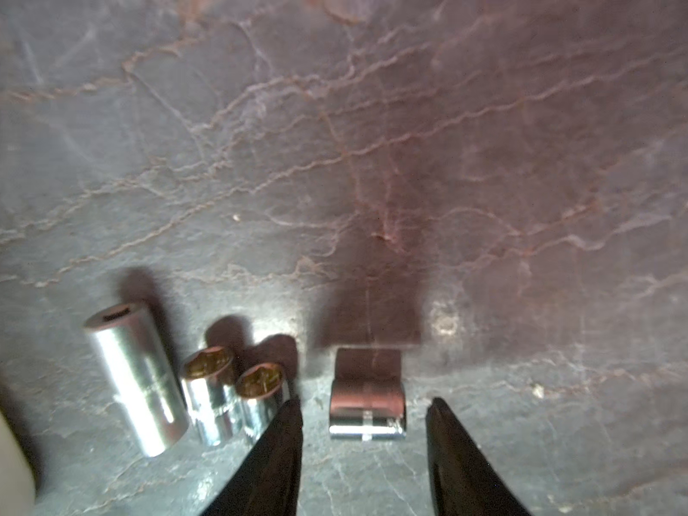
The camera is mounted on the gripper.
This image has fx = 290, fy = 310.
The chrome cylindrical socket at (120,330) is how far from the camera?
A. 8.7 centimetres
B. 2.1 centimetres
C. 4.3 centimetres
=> A. 8.7 centimetres
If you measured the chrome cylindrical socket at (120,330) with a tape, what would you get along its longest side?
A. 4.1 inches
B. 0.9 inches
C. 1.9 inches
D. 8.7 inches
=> C. 1.9 inches
